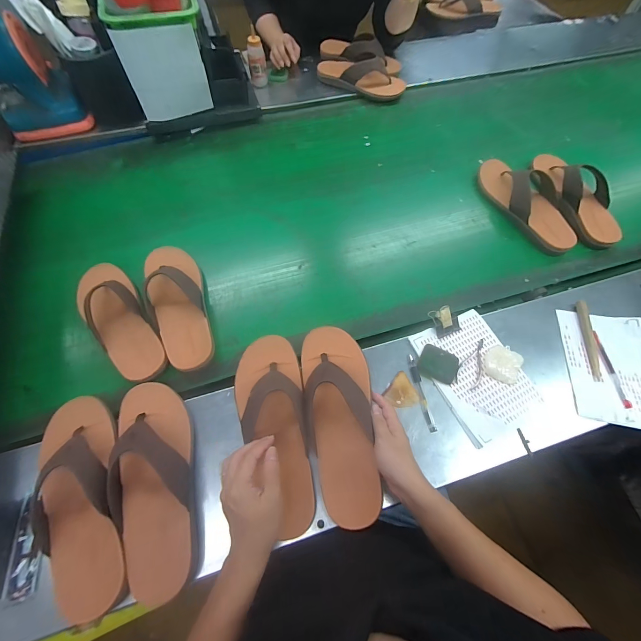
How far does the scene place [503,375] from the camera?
1.782ft

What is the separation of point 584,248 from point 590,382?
0.338 meters

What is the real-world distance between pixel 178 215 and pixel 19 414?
509 millimetres

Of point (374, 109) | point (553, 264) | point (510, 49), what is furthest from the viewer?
point (510, 49)

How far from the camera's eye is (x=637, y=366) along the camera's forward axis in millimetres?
566

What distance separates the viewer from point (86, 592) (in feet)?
1.255

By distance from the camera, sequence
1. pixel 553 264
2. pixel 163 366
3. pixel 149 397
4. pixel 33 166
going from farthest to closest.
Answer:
pixel 33 166 > pixel 553 264 > pixel 163 366 > pixel 149 397

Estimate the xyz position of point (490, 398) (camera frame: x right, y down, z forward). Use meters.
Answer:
(0.292, 0.134, 0.533)

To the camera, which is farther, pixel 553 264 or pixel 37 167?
pixel 37 167

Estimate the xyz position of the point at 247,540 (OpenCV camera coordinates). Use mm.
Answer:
(-81, 244, 344)

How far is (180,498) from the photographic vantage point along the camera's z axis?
43.4cm

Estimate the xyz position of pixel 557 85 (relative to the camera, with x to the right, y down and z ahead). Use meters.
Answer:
(0.729, -0.725, 0.958)

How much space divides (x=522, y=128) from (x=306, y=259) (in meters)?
0.787

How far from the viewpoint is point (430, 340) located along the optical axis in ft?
1.900

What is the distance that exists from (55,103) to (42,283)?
516mm

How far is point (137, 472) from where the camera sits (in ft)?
1.437

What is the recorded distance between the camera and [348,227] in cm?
73.7

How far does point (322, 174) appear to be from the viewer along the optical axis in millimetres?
811

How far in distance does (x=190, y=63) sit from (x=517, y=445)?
3.416 feet

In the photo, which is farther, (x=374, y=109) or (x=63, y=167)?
(x=374, y=109)

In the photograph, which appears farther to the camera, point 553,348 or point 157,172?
point 157,172

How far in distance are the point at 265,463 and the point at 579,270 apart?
77.7cm

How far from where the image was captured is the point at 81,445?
0.427 m
